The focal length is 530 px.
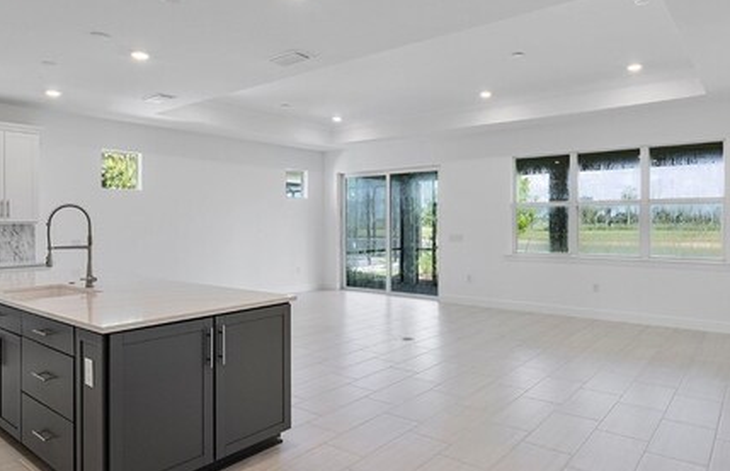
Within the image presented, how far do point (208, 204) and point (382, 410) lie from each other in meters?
5.32

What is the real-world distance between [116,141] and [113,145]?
2.6 inches

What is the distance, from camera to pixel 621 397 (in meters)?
3.90

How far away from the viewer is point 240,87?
17.7 ft

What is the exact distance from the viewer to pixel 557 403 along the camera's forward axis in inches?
149

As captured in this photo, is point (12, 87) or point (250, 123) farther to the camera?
point (250, 123)

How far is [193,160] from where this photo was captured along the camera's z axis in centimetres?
789

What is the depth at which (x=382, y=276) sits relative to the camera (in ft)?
31.2

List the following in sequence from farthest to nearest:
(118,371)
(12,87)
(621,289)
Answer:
(621,289) → (12,87) → (118,371)

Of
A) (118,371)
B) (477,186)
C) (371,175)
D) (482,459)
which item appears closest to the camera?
(118,371)

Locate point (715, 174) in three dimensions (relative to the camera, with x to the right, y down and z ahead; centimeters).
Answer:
(405, -71, 604)

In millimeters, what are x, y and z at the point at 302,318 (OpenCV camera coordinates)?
(-823, 1095, 7050)

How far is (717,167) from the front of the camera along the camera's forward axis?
6.03 metres

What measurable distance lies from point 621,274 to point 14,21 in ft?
22.0

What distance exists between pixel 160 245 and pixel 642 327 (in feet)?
20.9

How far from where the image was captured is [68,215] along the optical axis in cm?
658

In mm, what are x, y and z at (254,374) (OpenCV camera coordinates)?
(-605, 765, 2954)

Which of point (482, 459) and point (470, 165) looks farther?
point (470, 165)

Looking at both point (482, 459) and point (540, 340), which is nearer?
point (482, 459)

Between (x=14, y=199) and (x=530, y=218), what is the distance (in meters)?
6.41

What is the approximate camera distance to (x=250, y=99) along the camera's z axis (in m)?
6.98

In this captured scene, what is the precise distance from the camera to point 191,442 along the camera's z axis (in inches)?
104

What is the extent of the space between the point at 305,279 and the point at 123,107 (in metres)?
4.50
